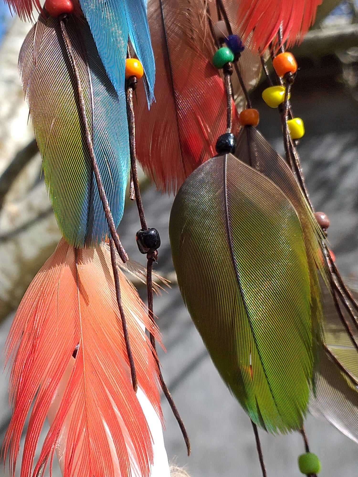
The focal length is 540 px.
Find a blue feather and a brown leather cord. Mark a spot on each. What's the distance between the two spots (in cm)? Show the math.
Blue feather: at (70, 127), depth: about 13.9 cm
Brown leather cord: at (149, 256), depth: about 14.1 cm
Gap in the image plane: about 3.9 cm
Depth gap = 14.1 - 13.9 = 0.2 cm
Total distance = sqrt(gap in the image plane^2 + depth gap^2) = sqrt(3.9^2 + 0.2^2) = 3.9 cm
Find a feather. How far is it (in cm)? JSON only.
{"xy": [247, 286], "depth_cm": 14.4}
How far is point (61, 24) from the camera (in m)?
0.14
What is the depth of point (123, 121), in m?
0.15
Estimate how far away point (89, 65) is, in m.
0.14
